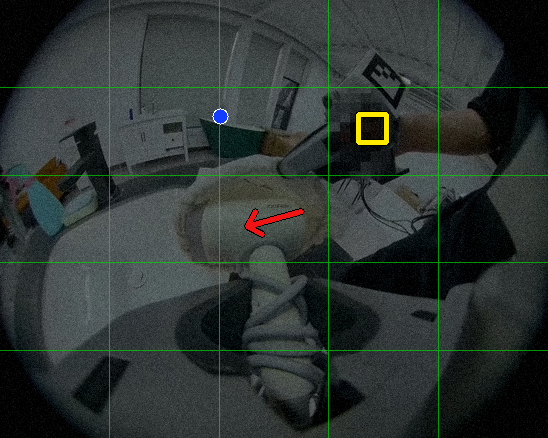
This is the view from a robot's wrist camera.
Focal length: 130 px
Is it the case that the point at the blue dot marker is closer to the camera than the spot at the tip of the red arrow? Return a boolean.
false

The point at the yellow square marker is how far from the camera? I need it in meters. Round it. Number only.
0.10

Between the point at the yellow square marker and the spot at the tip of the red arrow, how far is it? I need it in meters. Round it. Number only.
0.17

